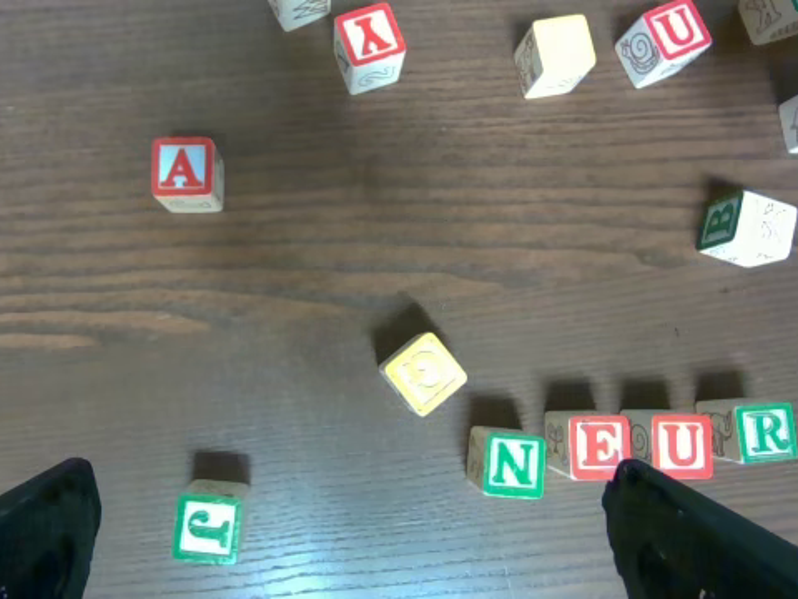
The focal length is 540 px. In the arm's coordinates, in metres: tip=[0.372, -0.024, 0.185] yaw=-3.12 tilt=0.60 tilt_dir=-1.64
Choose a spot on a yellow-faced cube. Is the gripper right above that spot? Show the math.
Yellow-faced cube: pixel (423, 373)
Spot straight below the gripper: (323, 416)
Offset right in the picture ≈ 0.048 m
Offset up in the picture ≈ 0.023 m
Picture right, in the arm's axes = (cos(yaw), sin(yaw)) = (cos(-3.12), sin(-3.12)) = (-1.000, -0.022)
Picture up, in the arm's axes = (-sin(yaw), cos(yaw)) = (0.022, -1.000)
Move = offset right × picture right + offset up × picture up = 0.048 × (-1.000, -0.022) + 0.023 × (0.022, -1.000) = (-0.047, -0.024) m
Target = tip + move = (0.372, -0.024) + (-0.047, -0.024) = (0.325, -0.048) m
Length of the move = √((-0.047)² + (-0.024)²) = 0.053 m
Lined up (within 0.02 m)? 0.053 ≥ 0.02, so no
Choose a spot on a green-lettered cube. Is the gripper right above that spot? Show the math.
Green-lettered cube: pixel (504, 456)
Spot straight below the gripper: (323, 416)
Offset right in the picture ≈ 0.087 m
Offset up in the picture ≈ -0.017 m
Picture right, in the arm's axes = (cos(yaw), sin(yaw)) = (cos(-3.12), sin(-3.12)) = (-1.000, -0.022)
Picture up, in the arm's axes = (-sin(yaw), cos(yaw)) = (0.022, -1.000)
Move = offset right × picture right + offset up × picture up = 0.087 × (-1.000, -0.022) + (-0.017) × (0.022, -1.000) = (-0.087, 0.015) m
Target = tip + move = (0.372, -0.024) + (-0.087, 0.015) = (0.285, -0.009) m
Length of the move = √((-0.087)² + 0.015²) = 0.088 m
Lined up (within 0.02 m)? 0.088 ≥ 0.02, so no
